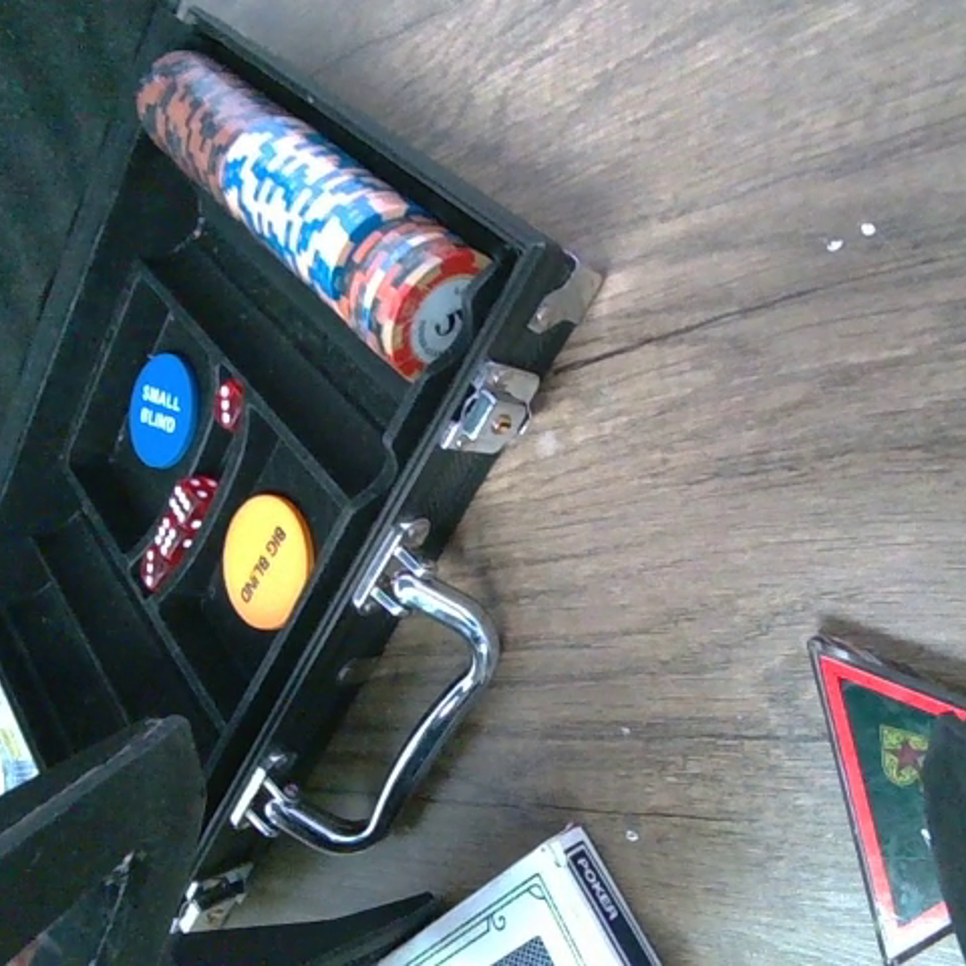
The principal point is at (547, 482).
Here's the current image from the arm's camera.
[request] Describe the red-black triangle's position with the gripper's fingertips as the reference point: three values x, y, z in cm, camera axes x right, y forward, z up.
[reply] 7.0, 6.7, -2.6
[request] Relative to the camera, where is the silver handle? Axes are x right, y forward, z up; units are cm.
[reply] -3.1, 23.3, -7.0
